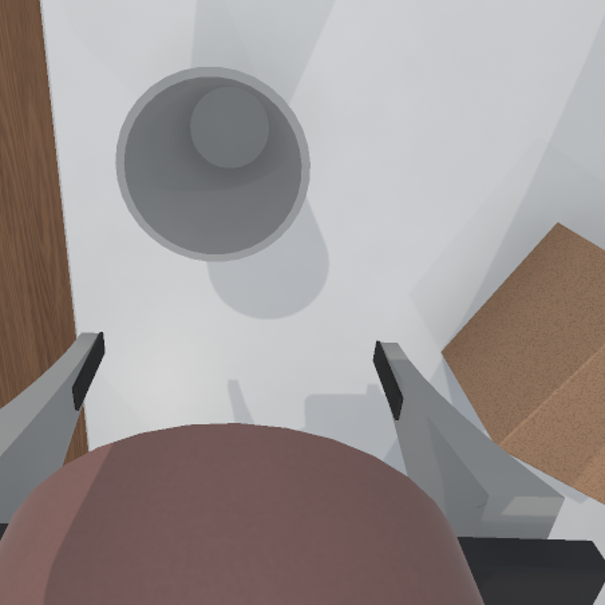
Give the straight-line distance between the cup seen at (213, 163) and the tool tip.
approx. 15 cm
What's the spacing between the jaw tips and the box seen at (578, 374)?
approx. 17 cm
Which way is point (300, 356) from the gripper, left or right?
right
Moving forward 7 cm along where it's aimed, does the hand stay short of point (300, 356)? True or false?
true
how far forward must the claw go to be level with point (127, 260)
approx. 16 cm
